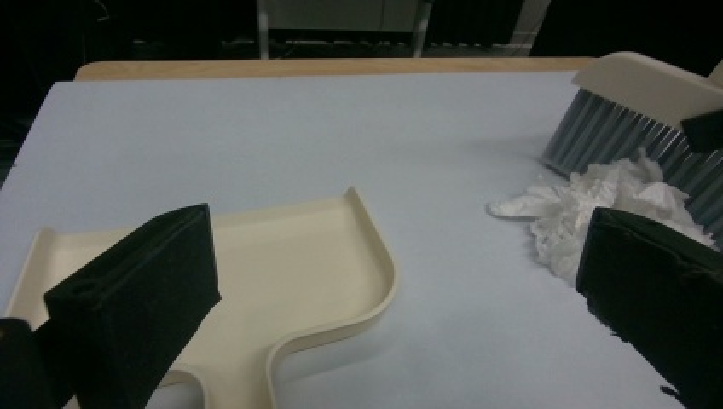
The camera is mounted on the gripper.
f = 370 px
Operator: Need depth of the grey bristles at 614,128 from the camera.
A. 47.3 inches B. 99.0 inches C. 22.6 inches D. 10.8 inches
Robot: D.
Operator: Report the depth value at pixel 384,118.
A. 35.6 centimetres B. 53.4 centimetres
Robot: A.
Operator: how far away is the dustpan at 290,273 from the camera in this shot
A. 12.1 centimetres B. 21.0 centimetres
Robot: B.
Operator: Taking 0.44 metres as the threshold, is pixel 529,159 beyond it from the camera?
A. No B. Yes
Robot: A.
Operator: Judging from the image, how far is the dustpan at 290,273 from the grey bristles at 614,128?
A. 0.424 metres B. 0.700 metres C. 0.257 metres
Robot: C.
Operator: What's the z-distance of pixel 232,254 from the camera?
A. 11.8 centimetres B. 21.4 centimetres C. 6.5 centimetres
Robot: B.
